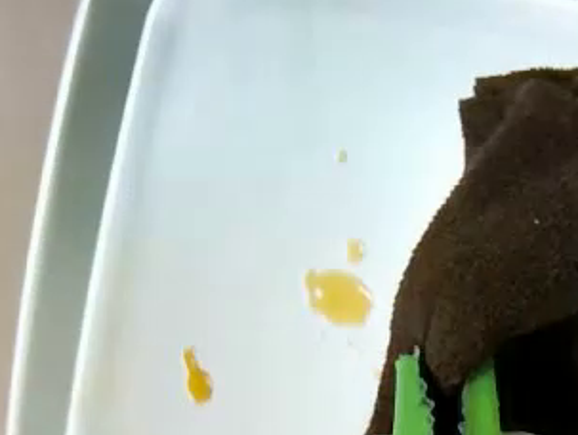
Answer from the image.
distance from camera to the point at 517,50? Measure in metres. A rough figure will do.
~0.19 m.

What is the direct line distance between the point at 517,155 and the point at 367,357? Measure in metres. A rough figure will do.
~0.11 m.

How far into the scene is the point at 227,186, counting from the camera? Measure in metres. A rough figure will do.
~0.26 m.

